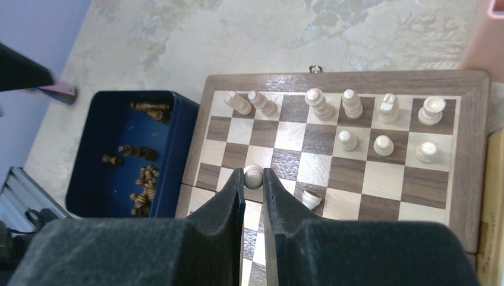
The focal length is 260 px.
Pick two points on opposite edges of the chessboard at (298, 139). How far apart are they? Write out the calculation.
Actual size ≈ 28.5 cm
Edge pixels: (195, 126), (483, 163)
Size in pixels = √((483 − 195)² + (163 − 126)²) = 290 px
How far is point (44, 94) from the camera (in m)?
0.483
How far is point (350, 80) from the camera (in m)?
0.251
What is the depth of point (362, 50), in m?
0.277
